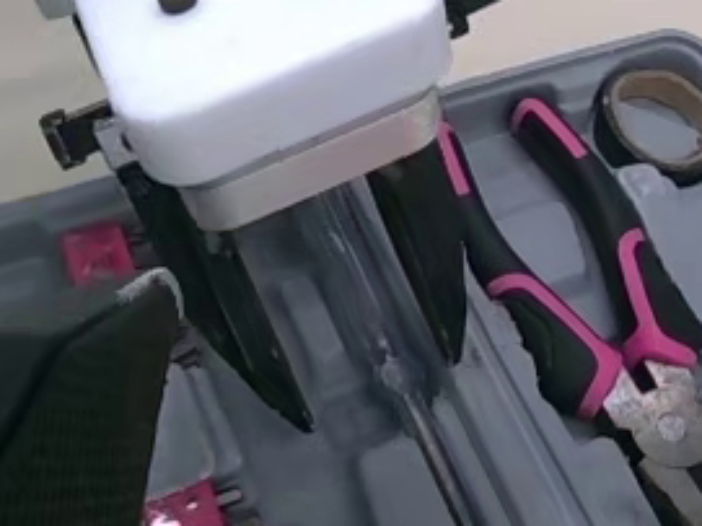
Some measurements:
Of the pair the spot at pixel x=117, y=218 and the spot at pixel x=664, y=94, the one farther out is the spot at pixel x=664, y=94.
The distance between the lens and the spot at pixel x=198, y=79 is 0.13m.
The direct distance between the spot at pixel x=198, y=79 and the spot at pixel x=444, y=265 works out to 0.11m.
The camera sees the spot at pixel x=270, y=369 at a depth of 0.23m.
